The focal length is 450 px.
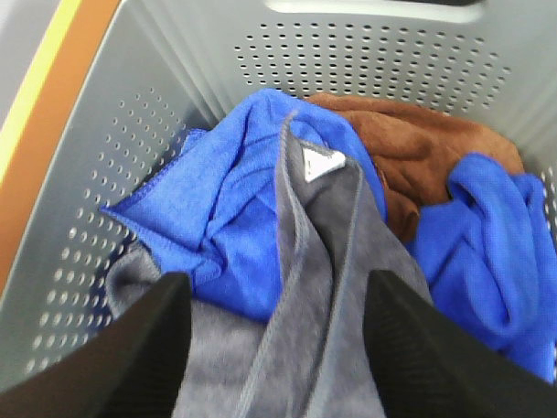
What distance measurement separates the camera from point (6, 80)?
0.921ft

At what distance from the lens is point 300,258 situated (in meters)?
0.23

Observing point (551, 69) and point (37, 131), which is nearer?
point (37, 131)

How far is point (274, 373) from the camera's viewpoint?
0.22 metres

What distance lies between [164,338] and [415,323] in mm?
52

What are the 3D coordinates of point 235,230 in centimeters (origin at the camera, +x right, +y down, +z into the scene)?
(-2.6, 1.3, 27.2)

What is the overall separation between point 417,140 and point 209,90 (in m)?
0.15

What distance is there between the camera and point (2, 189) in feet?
0.59

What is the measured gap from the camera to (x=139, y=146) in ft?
0.87

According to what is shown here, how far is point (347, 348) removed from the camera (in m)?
0.20

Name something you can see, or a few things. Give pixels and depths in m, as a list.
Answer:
- grey perforated basket [168,68]: 0.274 m
- bright blue cloth [232,195]: 0.276 m
- grey-lavender towel [314,287]: 0.225 m
- brown cloth [414,150]: 0.312 m

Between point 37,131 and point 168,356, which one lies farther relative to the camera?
point 37,131

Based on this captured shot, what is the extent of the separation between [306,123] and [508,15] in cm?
12.7

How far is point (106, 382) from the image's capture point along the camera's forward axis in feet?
0.23

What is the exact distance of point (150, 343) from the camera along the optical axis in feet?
0.29

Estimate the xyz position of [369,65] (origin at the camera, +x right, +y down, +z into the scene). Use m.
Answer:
(0.059, -0.094, 0.291)

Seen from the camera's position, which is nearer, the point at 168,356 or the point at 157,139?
the point at 168,356

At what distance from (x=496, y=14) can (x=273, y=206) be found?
15.7 centimetres
